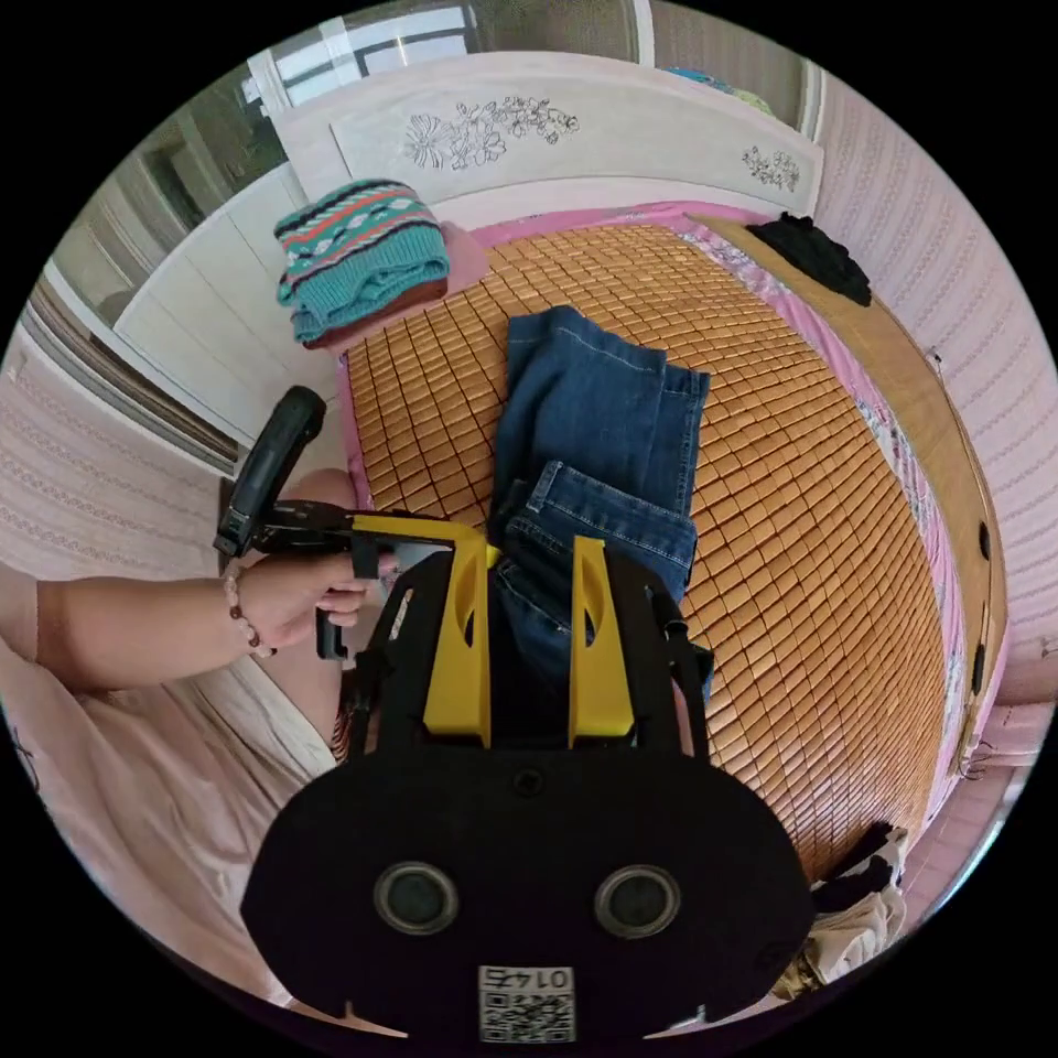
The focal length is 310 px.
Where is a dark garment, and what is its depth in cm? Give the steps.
Location: (596, 435)
Opposite edges: (493, 492), (688, 507)
Size in the image = √((688 − 493)² + (507 − 492)²) = 196 px
True size ≈ 22.7 cm
Depth = focal length × true size ÷ size in the image = 310 × 22.7 ÷ 196 = 35.9 cm
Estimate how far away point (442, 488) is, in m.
0.371
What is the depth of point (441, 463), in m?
0.384
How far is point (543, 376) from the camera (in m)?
0.354
